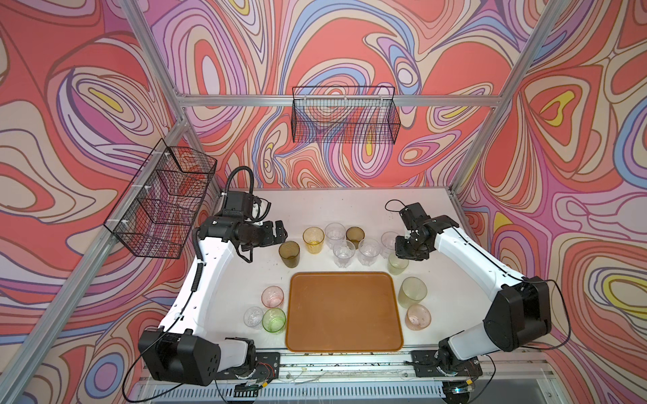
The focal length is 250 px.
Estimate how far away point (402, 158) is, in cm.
115.0
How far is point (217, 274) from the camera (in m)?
0.474
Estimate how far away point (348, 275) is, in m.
0.940
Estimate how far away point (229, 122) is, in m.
0.996
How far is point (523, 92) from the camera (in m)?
0.839
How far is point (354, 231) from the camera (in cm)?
98.4
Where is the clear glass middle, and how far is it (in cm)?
(369, 249), 96.9 cm
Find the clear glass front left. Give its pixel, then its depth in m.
(343, 250), 0.978 m
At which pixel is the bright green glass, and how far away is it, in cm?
(273, 320), 83.4 cm
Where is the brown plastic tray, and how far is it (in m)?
(329, 311), 0.855 m
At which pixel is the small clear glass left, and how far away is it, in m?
(253, 316), 0.816 m
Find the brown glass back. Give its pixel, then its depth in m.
(356, 234), 0.993 m
